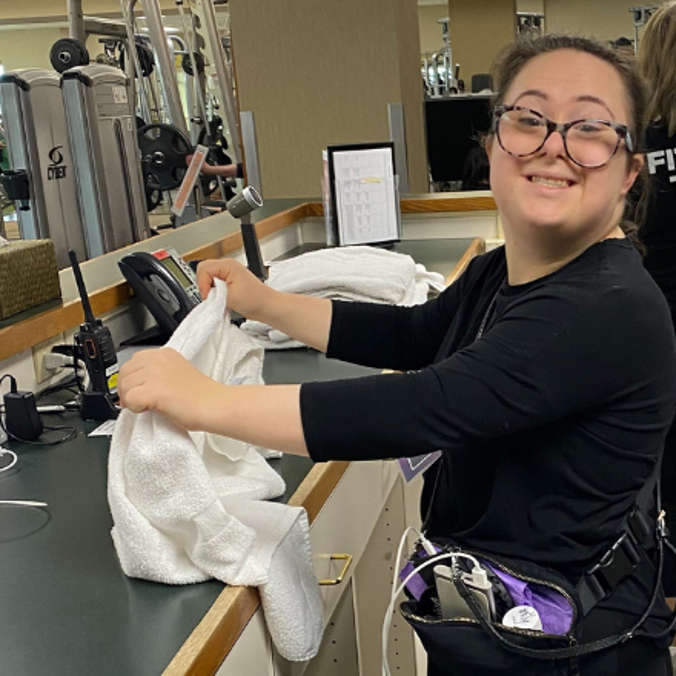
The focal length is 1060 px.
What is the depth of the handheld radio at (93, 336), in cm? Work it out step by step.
Edges: (76, 254), (90, 421)
Actual size across the line of sight: about 27.9 cm
Size in the image = sqrt((90 - 76)^2 + (421 - 254)^2) = 168 px
Depth = focal length * actual size / size in the image = 1060 * 27.9 / 168 = 176.0 cm
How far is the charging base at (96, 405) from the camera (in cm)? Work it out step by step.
Edges: (79, 410), (118, 410)
Actual size across the line of sight: about 6.4 cm
Size in the image = 118 - 79 = 39 px
Depth = focal length * actual size / size in the image = 1060 * 6.4 / 39 = 173.9 cm
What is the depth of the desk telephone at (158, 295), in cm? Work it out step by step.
Edges: (122, 257), (174, 332)
Actual size across the line of sight: about 17.5 cm
Size in the image = sqrt((174 - 122)^2 + (332 - 257)^2) = 91 px
Depth = focal length * actual size / size in the image = 1060 * 17.5 / 91 = 203.8 cm
